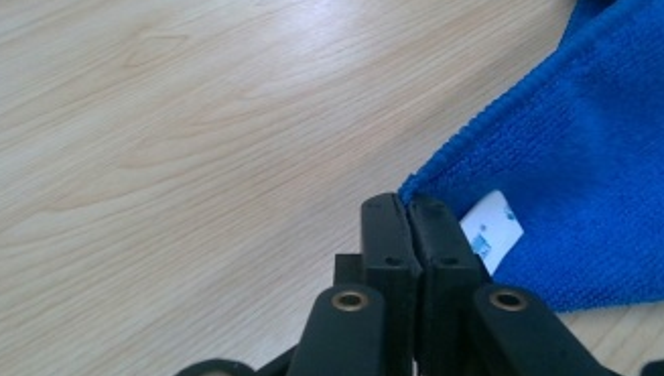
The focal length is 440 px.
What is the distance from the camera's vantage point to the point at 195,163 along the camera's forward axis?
17.4 cm

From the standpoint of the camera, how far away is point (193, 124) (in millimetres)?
184

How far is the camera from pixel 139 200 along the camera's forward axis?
6.54 inches

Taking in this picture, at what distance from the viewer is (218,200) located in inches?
6.47

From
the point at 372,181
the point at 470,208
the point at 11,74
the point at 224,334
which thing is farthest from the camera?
the point at 11,74

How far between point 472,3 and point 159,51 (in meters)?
0.152

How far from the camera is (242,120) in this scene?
184 millimetres

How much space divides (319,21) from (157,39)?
0.077 meters

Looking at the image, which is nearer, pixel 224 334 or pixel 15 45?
pixel 224 334

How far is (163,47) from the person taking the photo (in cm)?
21.0

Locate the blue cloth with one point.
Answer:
(634, 145)

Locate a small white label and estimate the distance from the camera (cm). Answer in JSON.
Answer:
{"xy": [492, 228], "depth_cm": 11.2}

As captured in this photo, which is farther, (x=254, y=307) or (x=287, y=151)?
(x=287, y=151)

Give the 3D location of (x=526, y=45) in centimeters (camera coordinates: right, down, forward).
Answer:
(9.0, -6.6, 20.0)

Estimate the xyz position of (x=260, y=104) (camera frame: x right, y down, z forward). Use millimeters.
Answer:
(-30, -35, 188)

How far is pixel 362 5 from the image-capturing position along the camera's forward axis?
0.221m

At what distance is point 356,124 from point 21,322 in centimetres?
13.4

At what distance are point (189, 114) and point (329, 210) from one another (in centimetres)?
7.5

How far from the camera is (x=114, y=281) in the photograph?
0.490 ft
